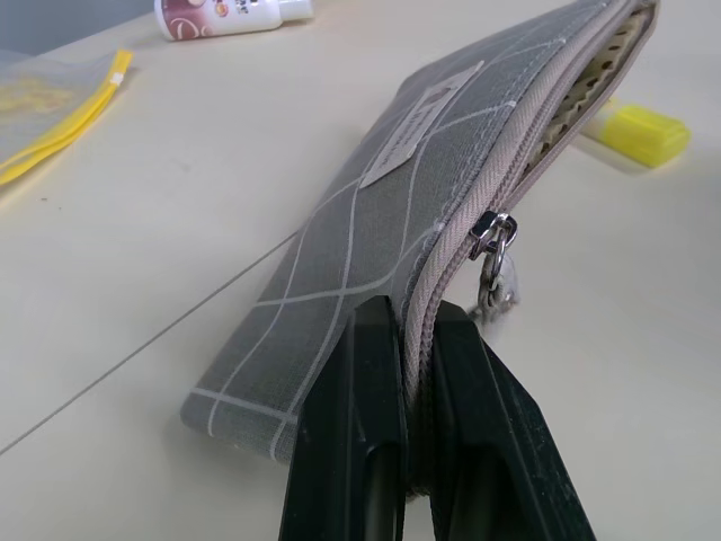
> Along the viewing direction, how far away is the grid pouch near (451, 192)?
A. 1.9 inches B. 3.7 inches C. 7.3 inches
B. 3.7 inches
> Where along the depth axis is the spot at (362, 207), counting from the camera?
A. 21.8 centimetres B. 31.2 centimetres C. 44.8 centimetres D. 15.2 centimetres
D. 15.2 centimetres
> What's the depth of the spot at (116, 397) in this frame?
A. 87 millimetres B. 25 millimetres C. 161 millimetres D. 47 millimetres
C. 161 millimetres
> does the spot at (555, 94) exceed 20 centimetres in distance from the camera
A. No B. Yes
A. No
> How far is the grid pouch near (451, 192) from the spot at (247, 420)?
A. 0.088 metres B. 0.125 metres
A. 0.088 metres
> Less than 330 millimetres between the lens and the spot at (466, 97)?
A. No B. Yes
B. Yes
